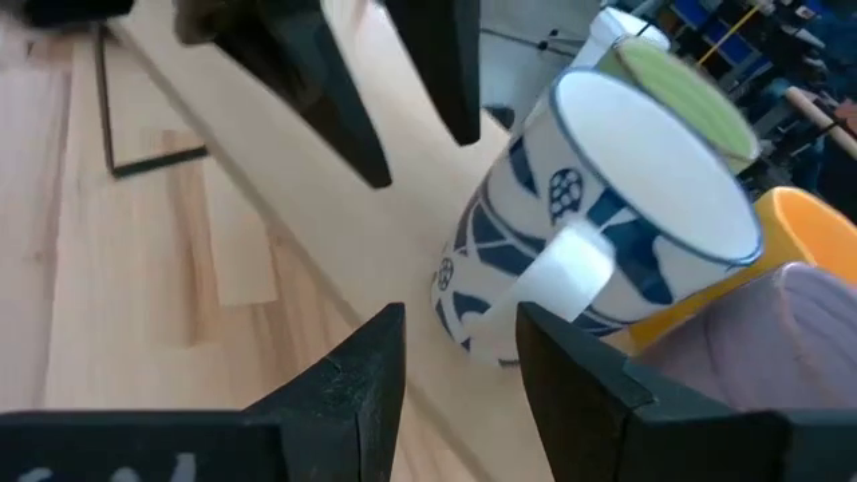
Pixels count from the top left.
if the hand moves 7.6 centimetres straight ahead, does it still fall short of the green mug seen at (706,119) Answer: Yes
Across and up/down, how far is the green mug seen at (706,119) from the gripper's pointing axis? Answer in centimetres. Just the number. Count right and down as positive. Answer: (13.9, -3.8)
